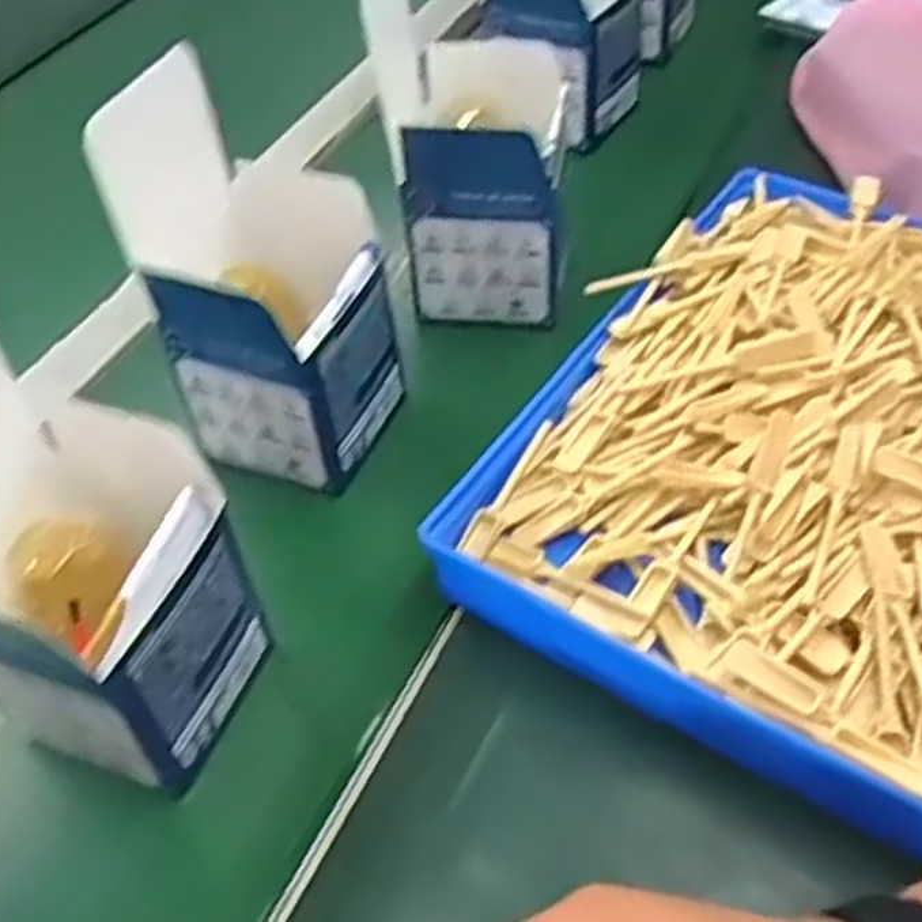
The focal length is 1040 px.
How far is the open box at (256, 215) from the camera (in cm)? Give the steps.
Opposite edges: (174, 45), (347, 486)
Real span ~ 21.9 cm
Span in pixels = sqrt((347 - 174)**2 + (486 - 45)**2) = 474 px
Depth = focal length * real span / span in pixels = 1040 * 21.9 / 474 = 48.1 cm
